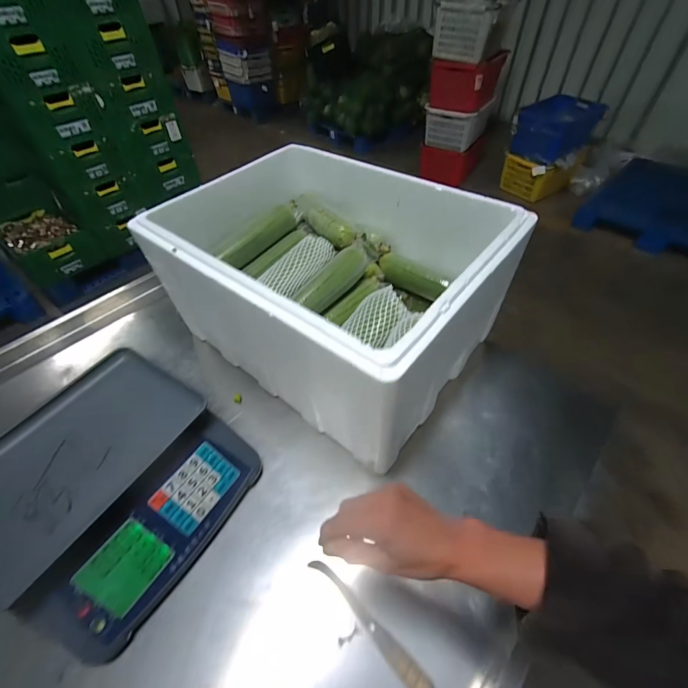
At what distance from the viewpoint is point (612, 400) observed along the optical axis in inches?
62.99

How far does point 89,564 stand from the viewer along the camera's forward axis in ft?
1.454

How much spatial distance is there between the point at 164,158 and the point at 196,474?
97.94 inches

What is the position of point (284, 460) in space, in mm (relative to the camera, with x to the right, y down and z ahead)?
(-109, 212, 618)

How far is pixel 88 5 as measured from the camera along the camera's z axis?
174.6cm

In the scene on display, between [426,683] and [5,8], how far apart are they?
275.8cm

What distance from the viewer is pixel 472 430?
2.171ft

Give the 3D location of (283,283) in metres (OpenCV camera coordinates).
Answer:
(-0.116, -0.116, 0.649)

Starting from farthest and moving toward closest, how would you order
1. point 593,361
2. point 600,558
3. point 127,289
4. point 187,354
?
point 593,361
point 127,289
point 187,354
point 600,558

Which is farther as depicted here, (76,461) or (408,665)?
(76,461)

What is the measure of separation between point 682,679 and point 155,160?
289.9 centimetres

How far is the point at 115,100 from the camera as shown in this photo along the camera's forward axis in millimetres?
1988

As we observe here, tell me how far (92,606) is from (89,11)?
263.5 centimetres

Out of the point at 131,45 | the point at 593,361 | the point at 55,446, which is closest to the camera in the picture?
the point at 55,446

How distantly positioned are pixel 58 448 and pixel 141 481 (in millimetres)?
157

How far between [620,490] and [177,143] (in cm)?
326.4

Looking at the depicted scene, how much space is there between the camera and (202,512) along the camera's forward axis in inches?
20.84

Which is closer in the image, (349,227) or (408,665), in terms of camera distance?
(408,665)

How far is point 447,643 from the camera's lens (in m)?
0.475

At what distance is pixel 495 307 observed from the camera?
728mm

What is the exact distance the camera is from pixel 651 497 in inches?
57.95

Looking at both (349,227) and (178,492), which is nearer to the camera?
(178,492)

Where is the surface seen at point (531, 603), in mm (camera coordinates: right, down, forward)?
(155, 215, 282)
